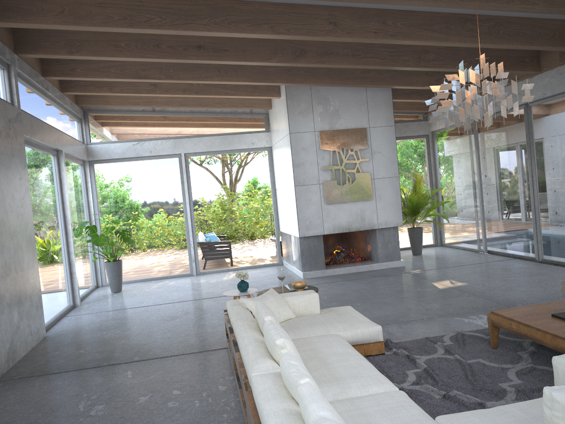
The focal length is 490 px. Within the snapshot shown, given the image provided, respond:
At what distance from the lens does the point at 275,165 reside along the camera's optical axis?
1081 cm

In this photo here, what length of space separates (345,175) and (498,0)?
4.42 metres

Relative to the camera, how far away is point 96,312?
777cm

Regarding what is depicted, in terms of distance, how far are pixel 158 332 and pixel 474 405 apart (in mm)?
4007

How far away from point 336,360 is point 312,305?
1.56m

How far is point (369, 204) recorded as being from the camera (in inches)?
363

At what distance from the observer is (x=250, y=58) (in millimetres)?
6995

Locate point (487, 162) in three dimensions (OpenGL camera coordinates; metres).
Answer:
(4.08, 0.99, -9.74)

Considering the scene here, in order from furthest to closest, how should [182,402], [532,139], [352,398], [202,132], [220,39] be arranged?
1. [202,132]
2. [532,139]
3. [220,39]
4. [182,402]
5. [352,398]

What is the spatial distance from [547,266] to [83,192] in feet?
28.9

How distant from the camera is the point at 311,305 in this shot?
515 centimetres

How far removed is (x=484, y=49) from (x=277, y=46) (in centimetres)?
329

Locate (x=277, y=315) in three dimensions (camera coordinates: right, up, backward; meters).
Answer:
(-0.05, -1.01, -4.78)

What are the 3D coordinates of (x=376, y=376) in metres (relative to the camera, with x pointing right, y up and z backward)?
(0.63, -1.10, -3.26)

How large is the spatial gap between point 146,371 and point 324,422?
323 centimetres

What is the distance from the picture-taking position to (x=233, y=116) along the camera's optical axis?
35.7ft

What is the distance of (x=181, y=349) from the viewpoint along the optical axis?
533 cm

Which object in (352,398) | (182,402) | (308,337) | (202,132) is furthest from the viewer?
(202,132)

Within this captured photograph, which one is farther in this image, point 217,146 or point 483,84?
point 217,146

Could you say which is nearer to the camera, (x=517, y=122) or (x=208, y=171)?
(x=517, y=122)

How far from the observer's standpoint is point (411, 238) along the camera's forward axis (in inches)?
416

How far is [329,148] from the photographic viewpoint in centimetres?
902

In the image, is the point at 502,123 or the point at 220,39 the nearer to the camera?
the point at 220,39
